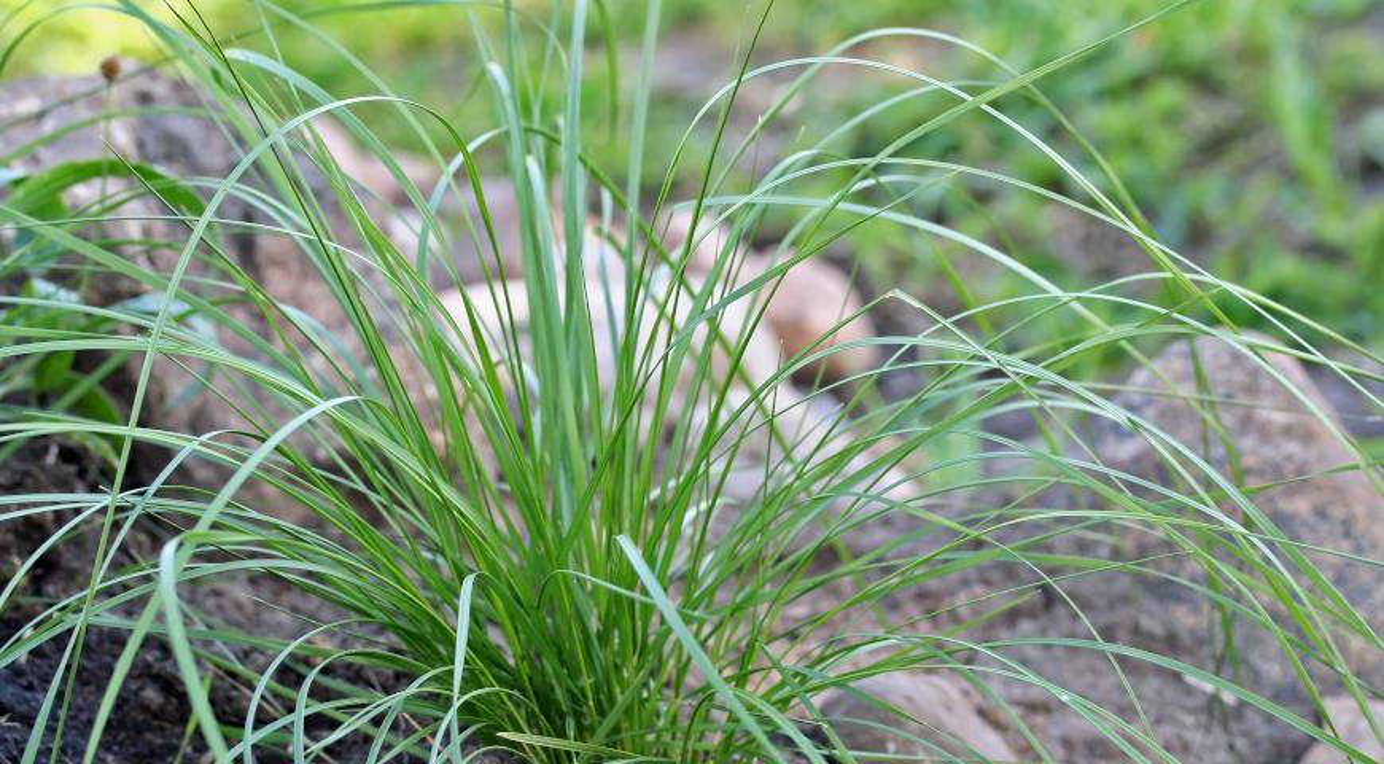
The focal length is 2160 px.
Range to the rock seen at [791, 300]? Answer in feet.

Approximately 4.2 ft.

